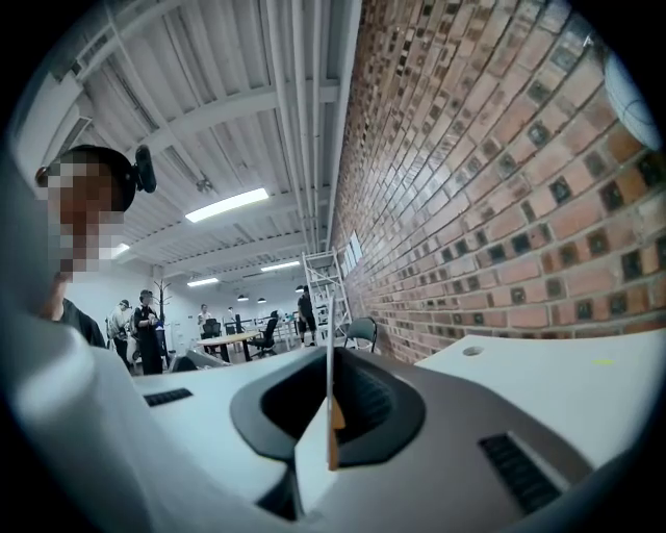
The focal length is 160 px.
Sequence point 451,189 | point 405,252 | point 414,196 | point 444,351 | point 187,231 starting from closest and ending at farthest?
1. point 444,351
2. point 451,189
3. point 414,196
4. point 405,252
5. point 187,231

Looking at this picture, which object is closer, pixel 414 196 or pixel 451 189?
pixel 451 189

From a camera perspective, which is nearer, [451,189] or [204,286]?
[451,189]

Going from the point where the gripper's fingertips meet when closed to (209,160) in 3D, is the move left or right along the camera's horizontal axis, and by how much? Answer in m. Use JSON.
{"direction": "left", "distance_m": 1.607}

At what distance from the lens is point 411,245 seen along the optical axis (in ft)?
2.346

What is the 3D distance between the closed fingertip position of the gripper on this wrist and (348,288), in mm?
2466

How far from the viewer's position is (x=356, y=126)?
92.2 cm

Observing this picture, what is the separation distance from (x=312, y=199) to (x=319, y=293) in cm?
176.5

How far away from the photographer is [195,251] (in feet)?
11.584

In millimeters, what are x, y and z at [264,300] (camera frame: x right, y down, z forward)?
(-2019, 1033, 4464)

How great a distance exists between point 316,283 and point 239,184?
2170 millimetres

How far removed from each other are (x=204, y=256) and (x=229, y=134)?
371.8 cm

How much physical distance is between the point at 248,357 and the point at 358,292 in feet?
6.775

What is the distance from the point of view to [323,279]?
2833 mm

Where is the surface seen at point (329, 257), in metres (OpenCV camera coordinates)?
(-0.056, -0.178, 3.338)

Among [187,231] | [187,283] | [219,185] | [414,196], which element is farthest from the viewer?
[187,283]

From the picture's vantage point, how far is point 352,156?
116.4 cm

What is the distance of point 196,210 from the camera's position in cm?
160.4

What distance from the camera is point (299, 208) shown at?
2.506 metres

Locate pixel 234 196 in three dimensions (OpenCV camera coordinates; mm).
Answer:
(-1188, -853, 1650)

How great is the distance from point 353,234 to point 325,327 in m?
1.821

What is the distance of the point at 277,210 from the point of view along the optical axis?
260.5 centimetres

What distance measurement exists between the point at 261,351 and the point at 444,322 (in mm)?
4014

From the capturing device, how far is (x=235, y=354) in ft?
12.429

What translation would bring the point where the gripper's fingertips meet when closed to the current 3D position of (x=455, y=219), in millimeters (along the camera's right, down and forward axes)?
(418, -209, 328)

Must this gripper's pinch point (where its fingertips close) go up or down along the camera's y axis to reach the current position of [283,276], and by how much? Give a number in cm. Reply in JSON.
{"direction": "down", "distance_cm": 26.6}
